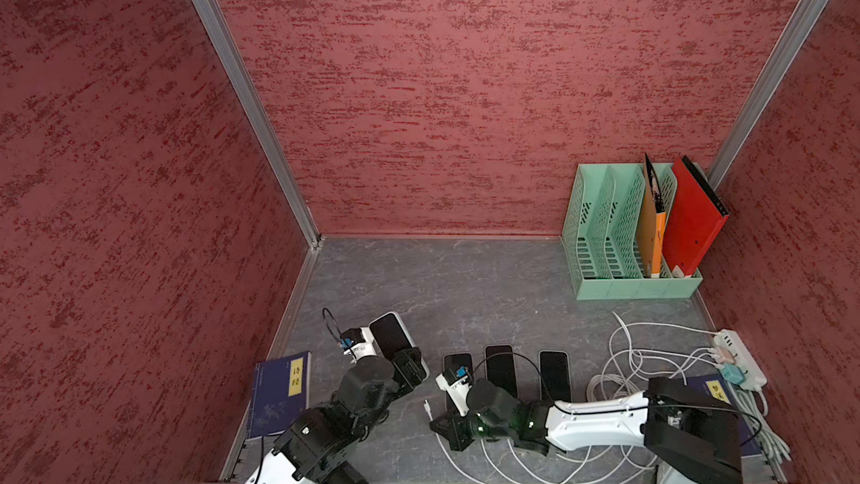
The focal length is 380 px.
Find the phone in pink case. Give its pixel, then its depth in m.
(499, 366), 0.922 m
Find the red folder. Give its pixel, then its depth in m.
(686, 241), 0.950 m
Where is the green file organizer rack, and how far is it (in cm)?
(608, 252), 118.6 cm
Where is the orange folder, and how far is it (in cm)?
(653, 235), 91.6 cm
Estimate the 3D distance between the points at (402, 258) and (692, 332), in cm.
84.5
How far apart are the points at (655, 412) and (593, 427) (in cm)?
8.9
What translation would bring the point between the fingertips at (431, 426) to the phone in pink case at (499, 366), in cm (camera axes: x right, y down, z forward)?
14.7, -9.1, 13.6
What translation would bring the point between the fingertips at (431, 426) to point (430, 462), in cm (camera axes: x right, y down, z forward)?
-0.6, 8.7, 2.8
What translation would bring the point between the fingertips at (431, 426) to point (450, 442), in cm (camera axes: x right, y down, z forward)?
4.5, -0.4, -8.2
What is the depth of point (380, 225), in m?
1.242
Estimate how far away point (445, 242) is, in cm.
122.7
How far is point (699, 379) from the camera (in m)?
0.932
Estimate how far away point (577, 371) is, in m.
0.950
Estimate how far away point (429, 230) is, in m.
1.259
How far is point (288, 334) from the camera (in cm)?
102.7
